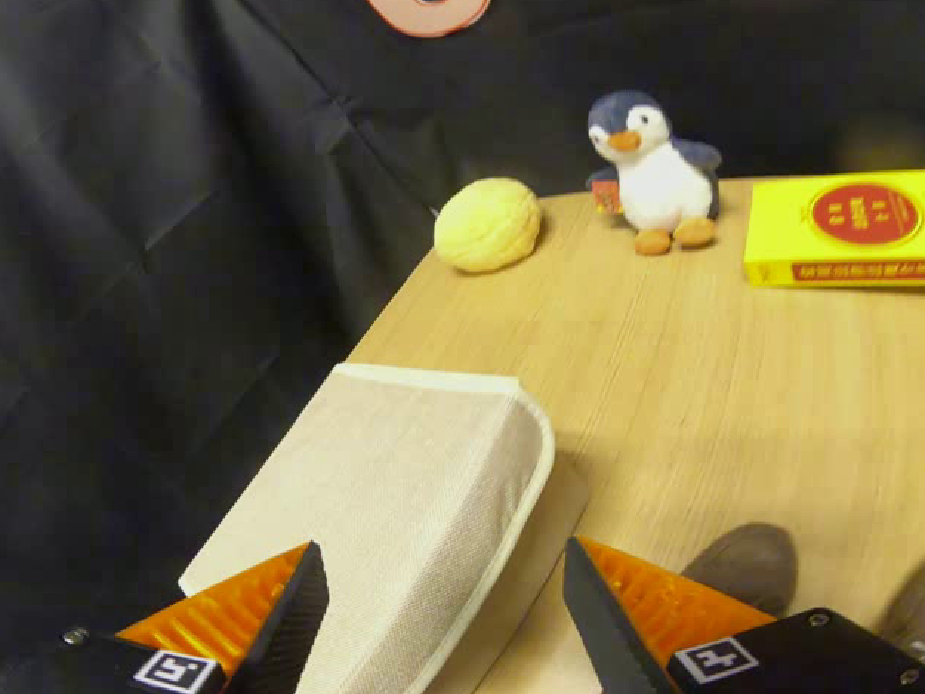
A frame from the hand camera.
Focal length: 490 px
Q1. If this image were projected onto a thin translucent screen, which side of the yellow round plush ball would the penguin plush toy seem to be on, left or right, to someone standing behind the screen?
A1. Left.

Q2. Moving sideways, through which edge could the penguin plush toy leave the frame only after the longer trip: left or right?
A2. Left.

